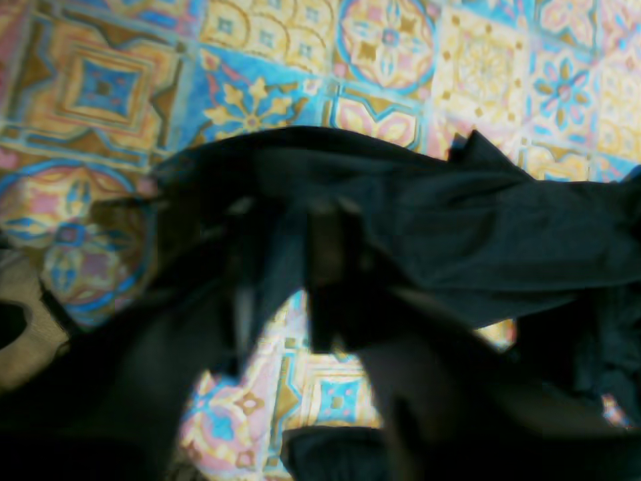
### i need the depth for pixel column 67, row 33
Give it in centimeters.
Approx. 19.8 cm.

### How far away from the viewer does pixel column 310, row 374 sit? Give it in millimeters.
Approx. 236 mm.

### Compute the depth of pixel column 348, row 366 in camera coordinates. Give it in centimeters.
Approx. 24.5 cm.

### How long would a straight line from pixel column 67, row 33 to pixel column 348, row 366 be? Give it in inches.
Approx. 10.5 in.

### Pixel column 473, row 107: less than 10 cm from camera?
Nope.

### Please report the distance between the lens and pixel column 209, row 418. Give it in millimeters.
Approx. 211 mm.

